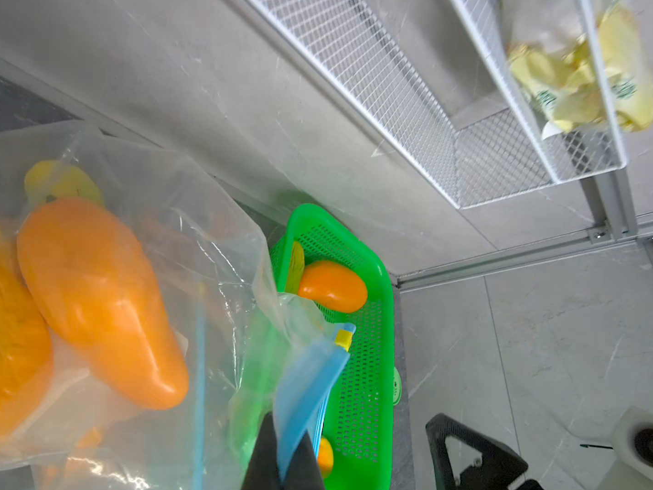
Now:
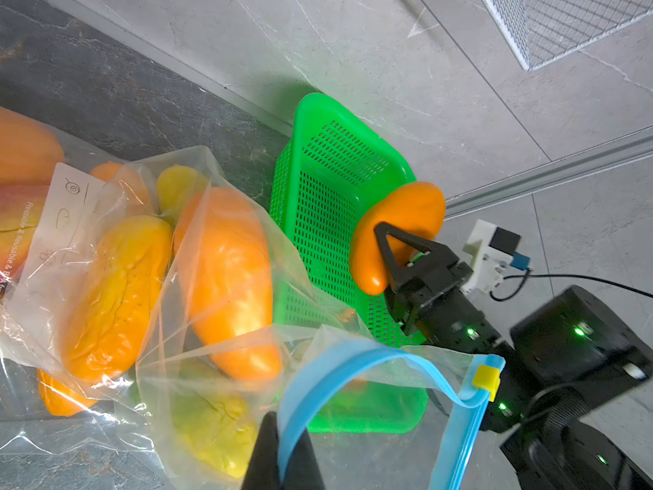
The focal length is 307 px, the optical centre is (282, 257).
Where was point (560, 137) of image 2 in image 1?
[503, 234]
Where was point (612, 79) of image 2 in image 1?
[538, 198]
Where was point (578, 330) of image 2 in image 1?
moved
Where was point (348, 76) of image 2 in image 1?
[322, 178]
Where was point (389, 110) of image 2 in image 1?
[358, 204]
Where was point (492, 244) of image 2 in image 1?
moved
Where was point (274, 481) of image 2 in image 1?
on the gripper
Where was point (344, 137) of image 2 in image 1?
[317, 228]
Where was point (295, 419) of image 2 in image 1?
moved
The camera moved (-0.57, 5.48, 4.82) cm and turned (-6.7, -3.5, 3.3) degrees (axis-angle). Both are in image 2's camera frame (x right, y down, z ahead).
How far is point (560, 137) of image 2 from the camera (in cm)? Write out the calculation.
Match in image 1: (503, 234)
Lens distortion: small, but non-square pixels can throw off triangulation
Depth ≈ 53.4 cm
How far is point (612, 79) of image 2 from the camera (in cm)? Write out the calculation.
Match in image 1: (538, 198)
Lens distortion: small, but non-square pixels can throw off triangulation
Depth ≈ 42.1 cm
